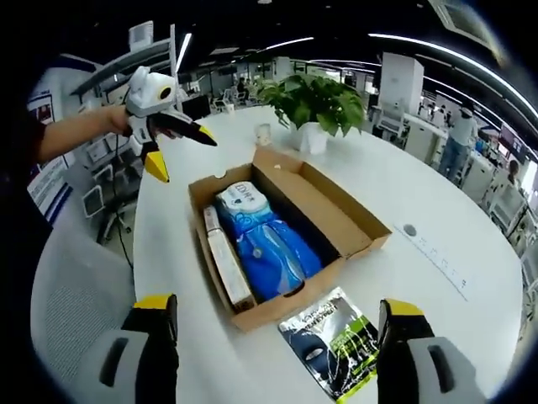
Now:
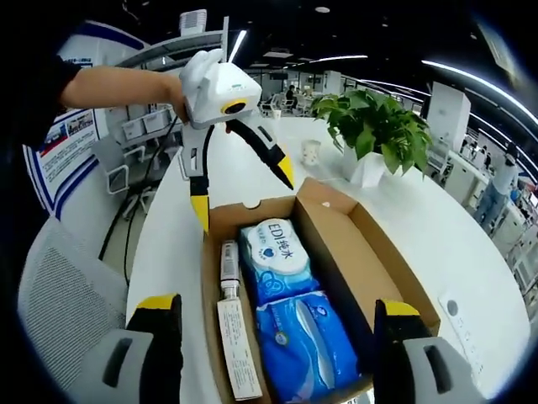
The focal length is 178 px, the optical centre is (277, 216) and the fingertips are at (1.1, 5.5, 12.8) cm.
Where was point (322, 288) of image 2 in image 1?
[282, 219]
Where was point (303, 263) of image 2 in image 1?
[264, 202]
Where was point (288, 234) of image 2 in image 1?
[250, 188]
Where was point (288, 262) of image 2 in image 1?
[252, 203]
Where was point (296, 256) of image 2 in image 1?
[257, 199]
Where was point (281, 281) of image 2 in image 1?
[250, 217]
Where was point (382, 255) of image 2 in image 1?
[333, 197]
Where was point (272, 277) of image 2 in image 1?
[243, 215]
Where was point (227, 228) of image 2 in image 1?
[205, 196]
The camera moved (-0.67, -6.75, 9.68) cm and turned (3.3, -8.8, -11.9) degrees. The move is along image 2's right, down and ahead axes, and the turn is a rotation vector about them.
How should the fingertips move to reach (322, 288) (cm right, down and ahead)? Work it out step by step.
In image 1: (282, 219)
Lens distortion: too large to triangulate
Depth by eye ≈ 22.1 cm
Right of the camera ≈ 6.0 cm
Down from the camera ≈ 9.7 cm
Offset = (right, down, depth) - fingertips = (6.0, 9.7, 22.1) - (1.1, 5.5, 12.8) = (4.9, 4.2, 9.3) cm
Between the fingers? no
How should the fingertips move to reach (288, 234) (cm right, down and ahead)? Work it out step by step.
In image 1: (250, 188)
Lens distortion: small
Corrected for the turn = (250, 188) rotated by (-3.3, 8.8, 11.9) degrees = (283, 197)
Parallax in y = 197 - 234 = -37 px
Pixels from centre = 197 - 216 = -19 px
Depth = (focal length · move down - pixels from centre · move ahead) / parallax = (178 · (-6.75) - (-19) · 9.68) / (-37) = (-1201.5 - (-183.92)) / (-37) = -1017.58 / (-37) = 27.5 cm
Right of the camera = (x - centre x) · depth / focal length = (288 - 277) · 27.5 / 178 = 1.7 cm
Down from the camera = (y - centre y) · depth / focal length = (234 - 216) · 27.5 / 178 = 2.8 cm
Offset = (right, down, depth) - fingertips = (1.7, 2.8, 27.5) - (1.1, 5.5, 12.8) = (0.6, -2.7, 14.7) cm
Between the fingers? no
